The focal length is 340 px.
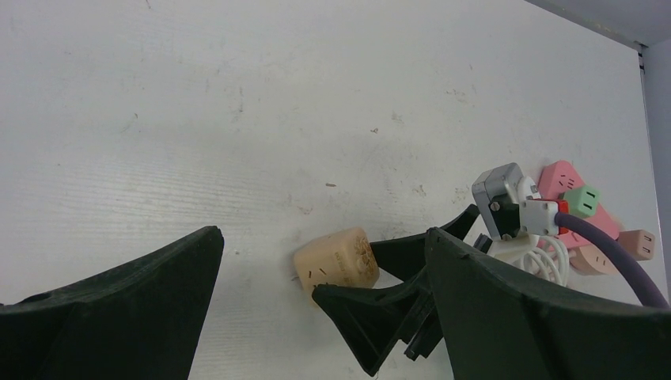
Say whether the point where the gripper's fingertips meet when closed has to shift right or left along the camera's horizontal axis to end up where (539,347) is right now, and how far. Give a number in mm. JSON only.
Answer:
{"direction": "right", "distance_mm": 45}

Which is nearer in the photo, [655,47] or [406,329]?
[406,329]

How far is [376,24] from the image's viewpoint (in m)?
0.443

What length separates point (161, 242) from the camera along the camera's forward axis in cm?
30.9

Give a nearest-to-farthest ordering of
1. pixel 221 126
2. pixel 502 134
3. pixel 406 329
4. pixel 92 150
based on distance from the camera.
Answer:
pixel 406 329
pixel 92 150
pixel 221 126
pixel 502 134

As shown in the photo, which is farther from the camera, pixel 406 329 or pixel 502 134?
pixel 502 134

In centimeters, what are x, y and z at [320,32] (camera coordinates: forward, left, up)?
(40.6, 1.5, 19.2)

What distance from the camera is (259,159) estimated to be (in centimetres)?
35.6

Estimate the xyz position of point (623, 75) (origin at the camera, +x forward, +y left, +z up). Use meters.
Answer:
(0.687, -0.590, 0.241)

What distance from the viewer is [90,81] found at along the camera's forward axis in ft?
0.989

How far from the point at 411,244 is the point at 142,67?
0.993 feet

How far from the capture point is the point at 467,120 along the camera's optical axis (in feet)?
1.599

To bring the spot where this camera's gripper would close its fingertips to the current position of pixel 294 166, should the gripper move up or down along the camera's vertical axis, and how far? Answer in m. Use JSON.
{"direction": "up", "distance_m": 0.047}

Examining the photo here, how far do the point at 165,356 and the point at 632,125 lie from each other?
2.902 ft

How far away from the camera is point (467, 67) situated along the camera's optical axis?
50.2 centimetres

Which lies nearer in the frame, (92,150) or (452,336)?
(452,336)

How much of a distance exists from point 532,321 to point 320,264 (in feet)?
0.828

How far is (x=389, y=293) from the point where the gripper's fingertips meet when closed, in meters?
0.107

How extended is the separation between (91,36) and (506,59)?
55.1cm

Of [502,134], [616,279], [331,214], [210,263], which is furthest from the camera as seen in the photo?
[616,279]

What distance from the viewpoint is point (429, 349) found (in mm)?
251

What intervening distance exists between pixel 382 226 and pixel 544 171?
310 millimetres

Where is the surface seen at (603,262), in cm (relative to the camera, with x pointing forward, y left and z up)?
(51.3, -41.0, -10.3)

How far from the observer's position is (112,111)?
306 mm

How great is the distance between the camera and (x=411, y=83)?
1.486 feet

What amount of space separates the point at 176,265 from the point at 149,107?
266 millimetres

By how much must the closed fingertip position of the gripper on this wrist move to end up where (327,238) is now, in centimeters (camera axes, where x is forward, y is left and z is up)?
(18.0, 0.0, -2.6)
